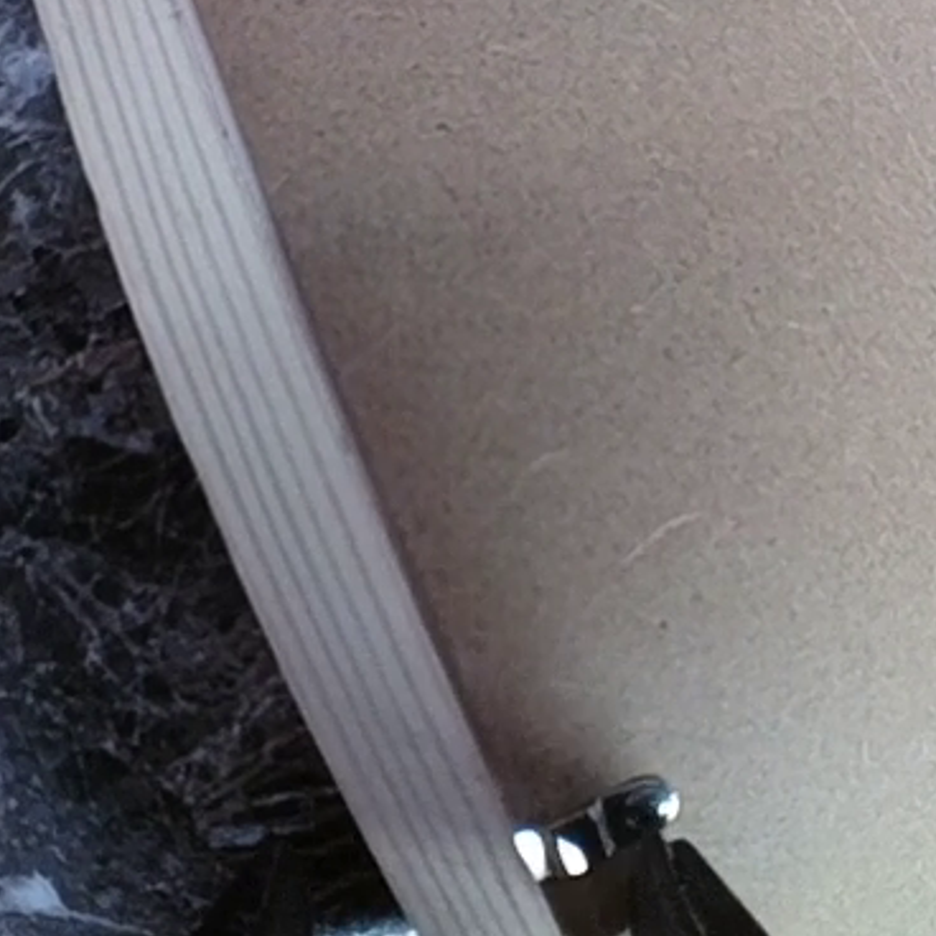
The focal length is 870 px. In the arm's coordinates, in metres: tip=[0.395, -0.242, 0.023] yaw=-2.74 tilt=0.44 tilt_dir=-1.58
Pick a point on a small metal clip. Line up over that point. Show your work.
Small metal clip: at (634, 815)
Where the gripper would land: (471, 887)
Error right in the image ≈ 0.021 m
Error up in the image ≈ 0.008 m
Image right, in the arm's axes = (cos(yaw), sin(yaw)) = (cos(-2.74), sin(-2.74)) = (-0.920, -0.391)
Image up, in the arm's axes = (-sin(yaw), cos(yaw)) = (0.391, -0.920)
Move = error right · image right + error up · image up = 0.021 · (-0.920, -0.391) + 0.008 · (0.391, -0.920) = (-0.016, -0.016) m
New position = tip + move = (0.395, -0.242) + (-0.016, -0.016) = (0.379, -0.258) m
Distance to move = √((-0.016)² + (-0.016)²) = 0.023 m
Lined up to begin with (within 0.02 m)? 0.023 ≥ 0.02, so no
